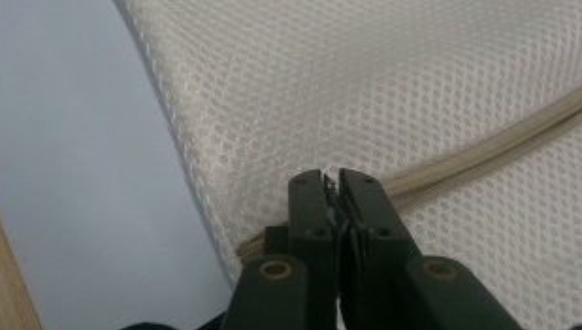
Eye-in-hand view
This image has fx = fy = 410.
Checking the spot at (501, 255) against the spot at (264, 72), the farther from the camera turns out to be the spot at (264, 72).
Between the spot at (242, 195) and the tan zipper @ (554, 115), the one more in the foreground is the spot at (242, 195).
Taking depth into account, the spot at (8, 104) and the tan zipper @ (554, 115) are 0.183 metres apart.
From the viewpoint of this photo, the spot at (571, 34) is 0.160 metres away.
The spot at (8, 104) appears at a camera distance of 0.128 metres.
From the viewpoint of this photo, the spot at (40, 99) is 0.131 metres away.
